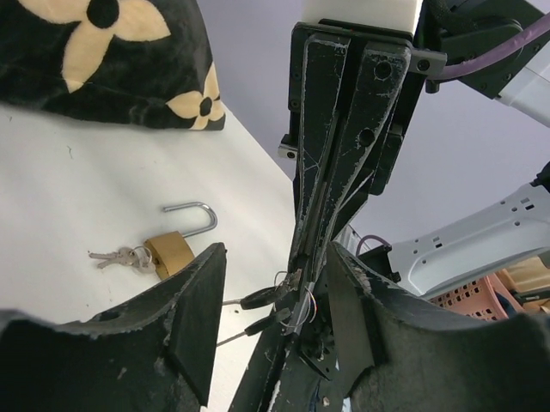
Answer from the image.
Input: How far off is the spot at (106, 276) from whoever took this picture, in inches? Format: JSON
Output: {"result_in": 12.5}
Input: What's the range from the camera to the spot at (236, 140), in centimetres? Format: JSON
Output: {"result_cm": 63.8}
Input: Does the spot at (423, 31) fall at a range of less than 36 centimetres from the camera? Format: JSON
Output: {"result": true}
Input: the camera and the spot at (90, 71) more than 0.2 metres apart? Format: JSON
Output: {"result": true}
